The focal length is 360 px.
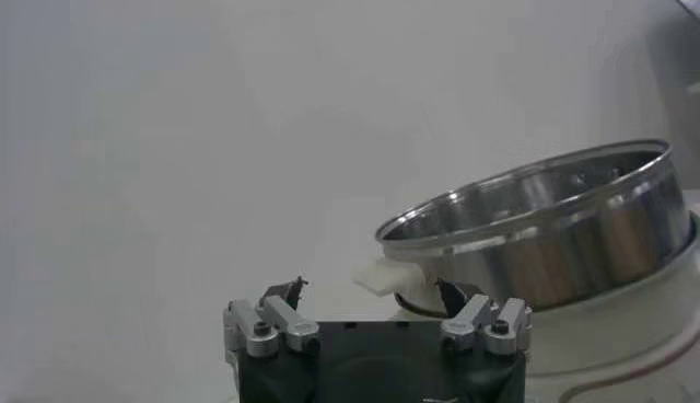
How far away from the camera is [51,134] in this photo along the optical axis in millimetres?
555

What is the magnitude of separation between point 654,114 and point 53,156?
1.299 m

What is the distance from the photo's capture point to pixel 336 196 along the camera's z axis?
675 millimetres

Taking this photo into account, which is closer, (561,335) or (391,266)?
(561,335)

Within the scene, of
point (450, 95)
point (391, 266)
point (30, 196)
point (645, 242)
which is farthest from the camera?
point (450, 95)

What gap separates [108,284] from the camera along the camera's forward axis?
57.7 centimetres

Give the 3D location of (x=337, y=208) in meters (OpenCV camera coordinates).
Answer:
(-0.027, 0.010, 0.675)

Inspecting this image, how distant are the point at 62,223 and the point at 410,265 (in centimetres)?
56.0

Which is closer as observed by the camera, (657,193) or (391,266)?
(657,193)

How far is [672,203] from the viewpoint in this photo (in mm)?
261

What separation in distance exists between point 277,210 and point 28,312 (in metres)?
0.407

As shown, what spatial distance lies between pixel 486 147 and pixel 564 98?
0.252 metres

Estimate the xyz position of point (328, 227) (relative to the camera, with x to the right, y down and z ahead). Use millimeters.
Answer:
(-43, 45, 670)

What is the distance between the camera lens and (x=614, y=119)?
87.1 cm

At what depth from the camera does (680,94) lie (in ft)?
3.086

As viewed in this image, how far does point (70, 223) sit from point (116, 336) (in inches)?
7.68

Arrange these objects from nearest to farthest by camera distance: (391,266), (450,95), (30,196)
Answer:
(391,266) → (30,196) → (450,95)

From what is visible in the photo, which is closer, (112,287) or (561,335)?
(561,335)

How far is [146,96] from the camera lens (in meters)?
0.590

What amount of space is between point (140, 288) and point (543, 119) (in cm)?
87.5

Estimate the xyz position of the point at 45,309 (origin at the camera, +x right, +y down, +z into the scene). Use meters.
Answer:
(-0.478, 0.165, 0.555)

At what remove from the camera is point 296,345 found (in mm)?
146

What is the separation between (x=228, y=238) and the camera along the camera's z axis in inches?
24.62
